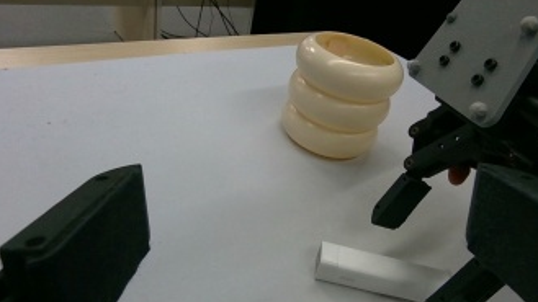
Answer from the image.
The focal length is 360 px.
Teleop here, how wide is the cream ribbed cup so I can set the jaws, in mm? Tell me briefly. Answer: 97 mm, roughly.
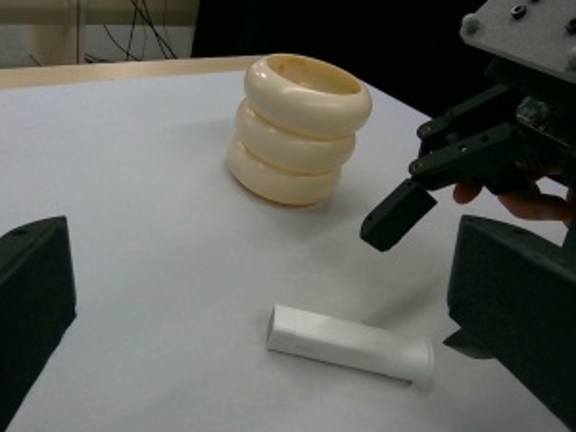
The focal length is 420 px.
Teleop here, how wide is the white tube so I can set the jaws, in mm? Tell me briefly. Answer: 23 mm, roughly.
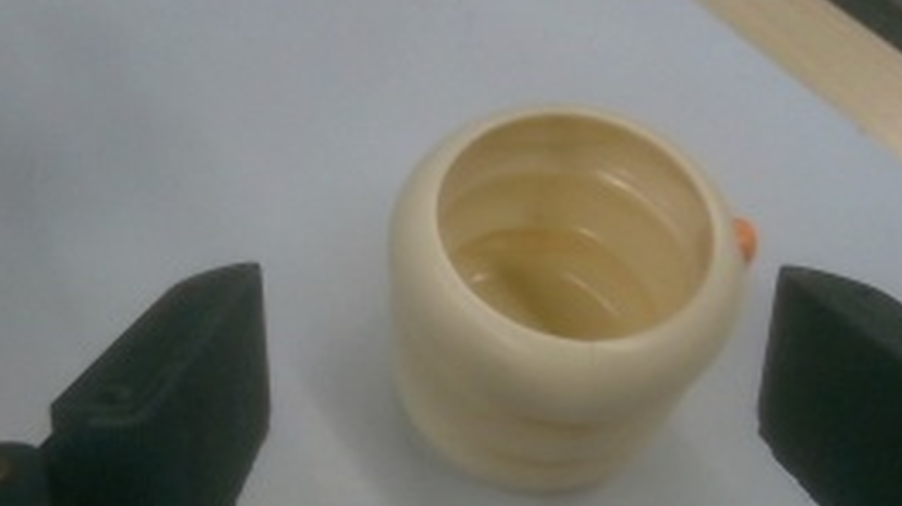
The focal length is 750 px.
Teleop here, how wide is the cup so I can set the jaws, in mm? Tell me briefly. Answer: 99 mm, roughly.
